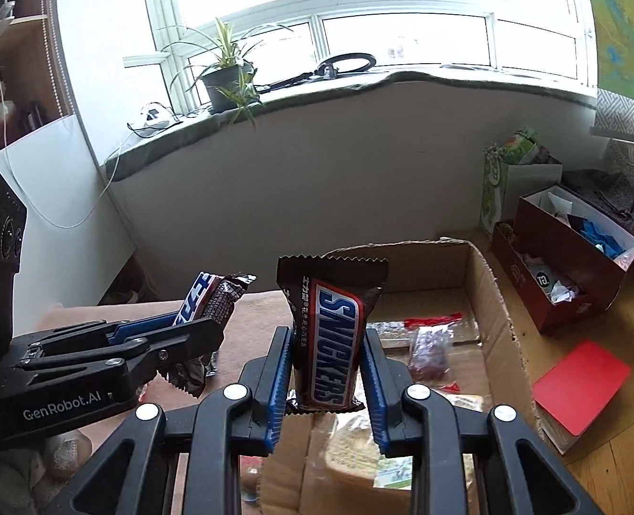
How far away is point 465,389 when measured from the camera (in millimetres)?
205

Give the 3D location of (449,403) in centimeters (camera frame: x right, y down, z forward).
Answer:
(3.8, 4.2, 7.1)

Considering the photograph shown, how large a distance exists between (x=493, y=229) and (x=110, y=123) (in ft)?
3.978

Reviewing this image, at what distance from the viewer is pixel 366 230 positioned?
79.6 centimetres

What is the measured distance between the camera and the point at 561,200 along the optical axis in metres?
0.491

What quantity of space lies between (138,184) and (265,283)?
50.4 cm

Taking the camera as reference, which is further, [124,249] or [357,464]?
[124,249]

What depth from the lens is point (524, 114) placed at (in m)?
0.555

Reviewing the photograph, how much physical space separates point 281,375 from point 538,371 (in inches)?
21.57

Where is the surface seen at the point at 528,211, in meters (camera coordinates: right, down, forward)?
(0.455, -0.102, 0.509)

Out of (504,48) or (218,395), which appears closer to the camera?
(218,395)

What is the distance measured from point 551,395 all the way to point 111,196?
1.189 metres

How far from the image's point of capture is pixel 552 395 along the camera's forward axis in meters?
0.330

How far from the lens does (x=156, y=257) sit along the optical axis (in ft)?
2.875

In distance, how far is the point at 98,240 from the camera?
0.693m

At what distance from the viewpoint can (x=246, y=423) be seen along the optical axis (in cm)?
7.0

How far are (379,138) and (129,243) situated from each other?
82.8 cm

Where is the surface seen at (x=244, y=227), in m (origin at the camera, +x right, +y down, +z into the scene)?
(-0.200, -0.083, 0.798)

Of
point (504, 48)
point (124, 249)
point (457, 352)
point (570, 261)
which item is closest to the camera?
point (457, 352)

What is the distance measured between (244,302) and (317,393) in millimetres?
273

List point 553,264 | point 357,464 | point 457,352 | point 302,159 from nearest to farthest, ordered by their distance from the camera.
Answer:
point 357,464 < point 457,352 < point 553,264 < point 302,159

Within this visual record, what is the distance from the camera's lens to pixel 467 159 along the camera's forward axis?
0.656m

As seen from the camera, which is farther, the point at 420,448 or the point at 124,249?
the point at 124,249
